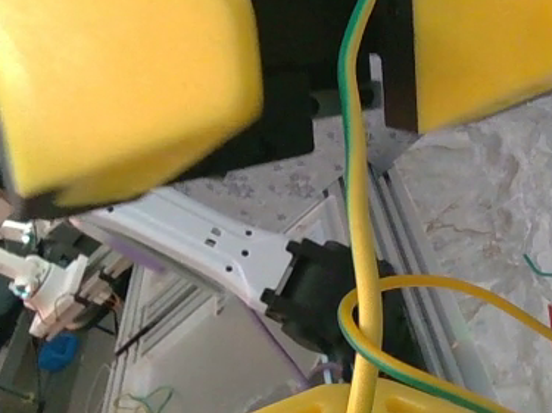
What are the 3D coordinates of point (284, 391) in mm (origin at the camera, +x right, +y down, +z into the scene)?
(11, 207, 650)

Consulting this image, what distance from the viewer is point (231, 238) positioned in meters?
0.494

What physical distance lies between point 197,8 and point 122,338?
109.8 centimetres

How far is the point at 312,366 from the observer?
637mm

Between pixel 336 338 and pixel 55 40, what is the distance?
44.4 cm

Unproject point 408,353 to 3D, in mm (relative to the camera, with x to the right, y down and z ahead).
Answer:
(122, 136, 522)

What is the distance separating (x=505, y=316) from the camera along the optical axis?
47.5 centimetres

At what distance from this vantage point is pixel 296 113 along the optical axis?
15.4cm

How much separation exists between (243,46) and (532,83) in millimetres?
76

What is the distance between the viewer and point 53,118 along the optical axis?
0.235 ft

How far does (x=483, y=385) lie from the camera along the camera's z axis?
0.456 m

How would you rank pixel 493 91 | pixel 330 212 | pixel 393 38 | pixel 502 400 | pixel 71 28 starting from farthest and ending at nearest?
1. pixel 330 212
2. pixel 502 400
3. pixel 393 38
4. pixel 493 91
5. pixel 71 28

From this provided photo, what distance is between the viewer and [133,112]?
0.069 m

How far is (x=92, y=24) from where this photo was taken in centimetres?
6.7

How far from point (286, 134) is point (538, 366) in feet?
1.207

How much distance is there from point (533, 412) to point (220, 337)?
50.1 centimetres

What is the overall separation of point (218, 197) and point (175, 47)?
30.38 inches

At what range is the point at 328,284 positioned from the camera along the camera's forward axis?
480mm

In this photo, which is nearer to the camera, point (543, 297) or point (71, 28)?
point (71, 28)

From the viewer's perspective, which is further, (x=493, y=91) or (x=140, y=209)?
(x=140, y=209)

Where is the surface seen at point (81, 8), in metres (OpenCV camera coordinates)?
(-0.022, -0.022, 0.067)

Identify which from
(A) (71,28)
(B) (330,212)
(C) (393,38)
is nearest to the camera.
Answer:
(A) (71,28)
